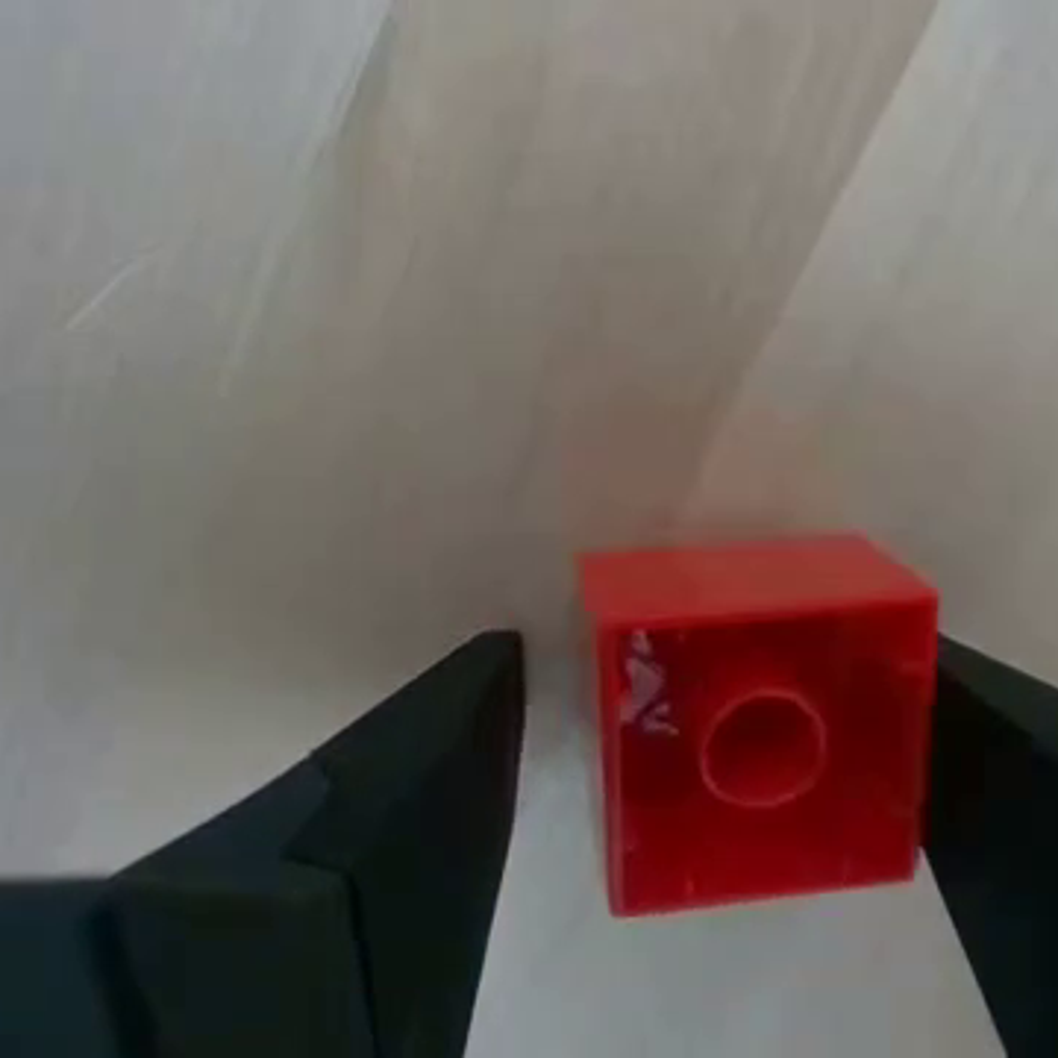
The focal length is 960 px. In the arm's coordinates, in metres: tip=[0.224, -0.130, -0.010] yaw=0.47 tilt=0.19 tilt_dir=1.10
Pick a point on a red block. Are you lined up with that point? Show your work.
Red block: pixel (756, 721)
Where the gripper would land: (694, 685)
Error right in the image ≈ 0.001 m
Error up in the image ≈ 0.003 m
Image right, in the arm's axes = (cos(yaw), sin(yaw)) = (cos(0.47), sin(0.47)) = (0.892, 0.453)
Image up, in the arm's axes = (-sin(yaw), cos(yaw)) = (-0.453, 0.892)
Move = error right × image right + error up × image up = 0.001 × (0.892, 0.453) + 0.003 × (-0.453, 0.892) = (0.000, 0.003) m
New position = tip + move = (0.224, -0.130) + (0.000, 0.003) = (0.224, -0.127) m
Length of the move = √(0.000² + 0.003²) = 0.003 m
Lined up (within 0.02 m)? 0.003 < 0.02, so yes
